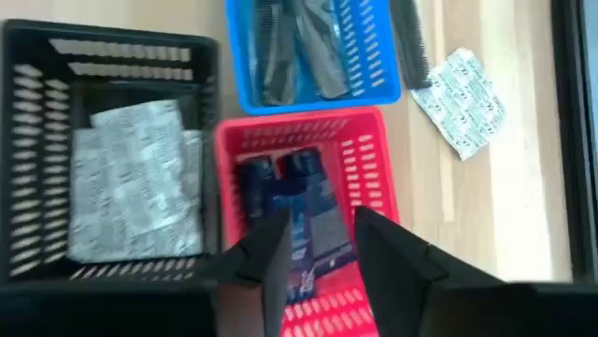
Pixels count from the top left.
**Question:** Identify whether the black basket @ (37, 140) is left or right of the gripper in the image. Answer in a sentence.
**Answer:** Pretty sure it's left.

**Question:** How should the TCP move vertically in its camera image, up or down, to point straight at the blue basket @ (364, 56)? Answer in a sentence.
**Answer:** Move up in the image.

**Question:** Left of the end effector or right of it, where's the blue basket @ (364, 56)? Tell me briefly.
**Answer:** Right, I think.

